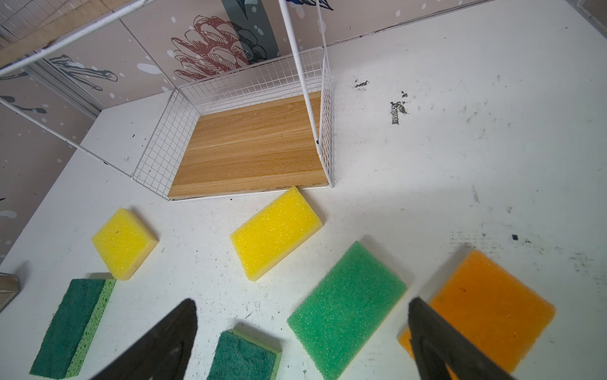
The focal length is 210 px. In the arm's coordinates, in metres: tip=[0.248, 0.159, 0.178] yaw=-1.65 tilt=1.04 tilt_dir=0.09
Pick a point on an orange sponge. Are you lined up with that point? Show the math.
Orange sponge: pixel (498, 313)
Where the gripper would land, going straight down: (341, 317)
Gap right in the picture ≈ 0.138 m
Gap up in the picture ≈ 0.002 m
Picture right, in the arm's axes = (cos(yaw), sin(yaw)) = (cos(-1.65), sin(-1.65)) = (-0.079, -0.997)
Picture up, in the arm's axes = (-sin(yaw), cos(yaw)) = (0.997, -0.079)
Move = gap right * picture right + gap up * picture up = 0.138 * (-0.079, -0.997) + 0.002 * (0.997, -0.079) = (-0.009, -0.138) m
Goal = tip + move = (0.248, 0.159) + (-0.009, -0.138) = (0.239, 0.021) m
Length of the move = sqrt((-0.009)^2 + (-0.138)^2) = 0.138 m
Lined up (within 0.02 m)? 0.138 >= 0.02, so no
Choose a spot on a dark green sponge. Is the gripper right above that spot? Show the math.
Dark green sponge: pixel (245, 359)
Where the gripper would land, going straight down: (341, 317)
Gap right in the picture ≈ -0.105 m
Gap up in the picture ≈ -0.034 m
Picture right, in the arm's axes = (cos(yaw), sin(yaw)) = (cos(-1.65), sin(-1.65)) = (-0.079, -0.997)
Picture up, in the arm's axes = (-sin(yaw), cos(yaw)) = (0.997, -0.079)
Move = gap right * picture right + gap up * picture up = -0.105 * (-0.079, -0.997) + (-0.034) * (0.997, -0.079) = (-0.026, 0.107) m
Goal = tip + move = (0.248, 0.159) + (-0.026, 0.107) = (0.222, 0.266) m
Length of the move = sqrt((-0.026)^2 + 0.107^2) = 0.110 m
Lined up (within 0.02 m)? 0.110 >= 0.02, so no
